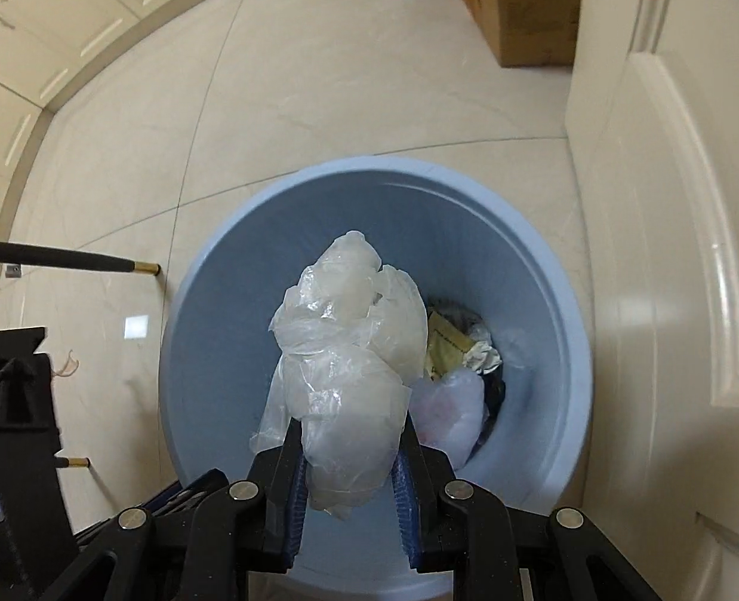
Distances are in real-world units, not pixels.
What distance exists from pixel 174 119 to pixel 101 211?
1.029ft

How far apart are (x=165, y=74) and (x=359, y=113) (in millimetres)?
740

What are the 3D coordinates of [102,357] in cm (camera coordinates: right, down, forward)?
(-58.5, 11.4, 65.0)

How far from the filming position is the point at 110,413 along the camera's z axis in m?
0.61

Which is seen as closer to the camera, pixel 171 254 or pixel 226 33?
pixel 171 254

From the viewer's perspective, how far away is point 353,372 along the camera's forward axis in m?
0.10

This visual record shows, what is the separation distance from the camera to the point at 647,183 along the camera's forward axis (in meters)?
0.23

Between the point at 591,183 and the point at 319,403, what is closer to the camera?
the point at 319,403

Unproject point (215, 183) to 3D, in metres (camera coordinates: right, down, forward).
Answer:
(-0.297, -0.234, 0.652)

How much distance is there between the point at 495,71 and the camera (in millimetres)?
539

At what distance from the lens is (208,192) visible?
0.65 metres

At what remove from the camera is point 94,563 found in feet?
0.14

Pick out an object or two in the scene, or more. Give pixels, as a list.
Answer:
- crumpled clear plastic bag (351,362)

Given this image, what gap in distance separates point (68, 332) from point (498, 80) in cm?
111.4

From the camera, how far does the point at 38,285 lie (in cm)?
83.4

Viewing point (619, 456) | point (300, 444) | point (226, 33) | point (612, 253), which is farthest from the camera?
point (226, 33)

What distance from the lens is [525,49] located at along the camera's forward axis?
1.481 feet

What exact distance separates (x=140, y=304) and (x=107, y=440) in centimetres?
31.1
